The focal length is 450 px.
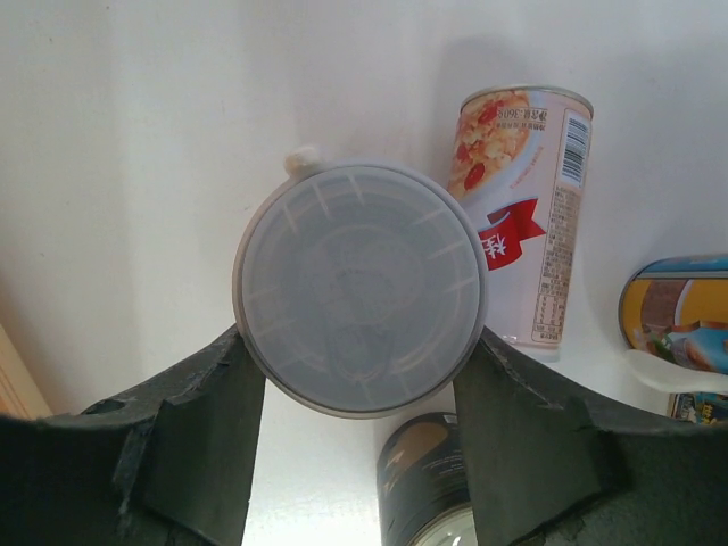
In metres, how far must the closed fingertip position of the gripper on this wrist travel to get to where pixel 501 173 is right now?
0.098

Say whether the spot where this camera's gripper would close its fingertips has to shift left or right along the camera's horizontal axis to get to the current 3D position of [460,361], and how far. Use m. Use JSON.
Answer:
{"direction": "right", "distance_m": 0.026}

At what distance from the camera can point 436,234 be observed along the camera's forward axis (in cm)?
11.5

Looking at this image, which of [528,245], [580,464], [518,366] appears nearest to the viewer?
[580,464]

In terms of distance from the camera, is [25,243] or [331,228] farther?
[25,243]

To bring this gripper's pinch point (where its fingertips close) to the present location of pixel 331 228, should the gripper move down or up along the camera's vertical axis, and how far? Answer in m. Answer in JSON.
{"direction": "up", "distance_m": 0.028}

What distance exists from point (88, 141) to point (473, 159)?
215mm

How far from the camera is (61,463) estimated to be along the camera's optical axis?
0.048 metres

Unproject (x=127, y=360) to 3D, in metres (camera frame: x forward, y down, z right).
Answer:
(0.249, 0.049, -0.135)

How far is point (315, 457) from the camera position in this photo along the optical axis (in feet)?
0.822

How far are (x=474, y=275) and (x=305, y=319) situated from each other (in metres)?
0.045

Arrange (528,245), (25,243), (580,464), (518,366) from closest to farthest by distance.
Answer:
(580,464)
(518,366)
(528,245)
(25,243)

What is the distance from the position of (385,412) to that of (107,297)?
204 millimetres

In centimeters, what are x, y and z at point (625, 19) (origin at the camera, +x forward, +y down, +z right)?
(26.0, -14.9, 15.2)

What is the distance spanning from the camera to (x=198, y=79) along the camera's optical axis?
254 mm

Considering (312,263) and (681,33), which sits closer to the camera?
(312,263)

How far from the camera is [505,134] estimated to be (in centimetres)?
19.7

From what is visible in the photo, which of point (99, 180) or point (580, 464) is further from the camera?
point (99, 180)

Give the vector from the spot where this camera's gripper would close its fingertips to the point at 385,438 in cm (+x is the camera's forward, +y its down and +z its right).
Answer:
(10.2, 7.7, 1.2)

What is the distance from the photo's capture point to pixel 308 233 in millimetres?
114

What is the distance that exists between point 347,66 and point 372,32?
0.082 ft

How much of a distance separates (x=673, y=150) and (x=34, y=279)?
1.234 ft

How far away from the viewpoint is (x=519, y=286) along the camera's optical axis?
19.1cm

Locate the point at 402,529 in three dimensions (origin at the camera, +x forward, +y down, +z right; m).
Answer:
(0.159, 0.093, 0.012)

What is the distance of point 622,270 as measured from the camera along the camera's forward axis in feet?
0.840

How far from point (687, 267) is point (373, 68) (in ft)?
0.646

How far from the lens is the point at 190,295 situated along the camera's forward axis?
251mm
